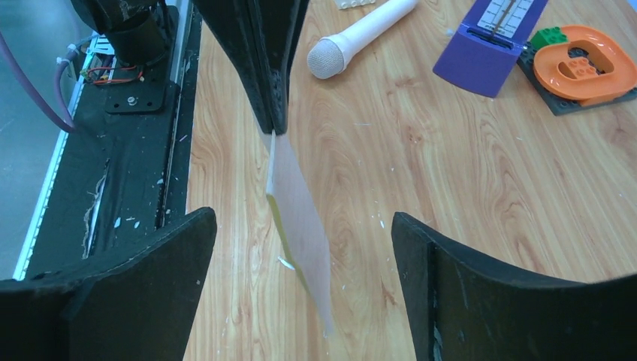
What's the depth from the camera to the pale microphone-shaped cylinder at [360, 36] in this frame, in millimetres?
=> 434 mm
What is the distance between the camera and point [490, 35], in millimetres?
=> 391 mm
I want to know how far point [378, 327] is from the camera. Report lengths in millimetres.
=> 303 mm
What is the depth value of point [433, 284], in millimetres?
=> 90 mm
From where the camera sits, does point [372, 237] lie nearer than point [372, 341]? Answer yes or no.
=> No
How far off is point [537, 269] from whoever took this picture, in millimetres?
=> 332 mm
